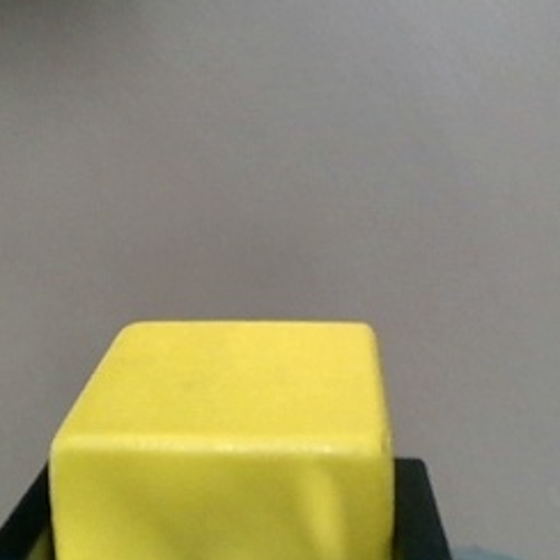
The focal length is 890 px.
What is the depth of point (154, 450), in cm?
12.7
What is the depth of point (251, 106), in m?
0.399
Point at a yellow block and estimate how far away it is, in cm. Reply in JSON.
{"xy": [219, 457], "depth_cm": 12.6}
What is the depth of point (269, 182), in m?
0.400
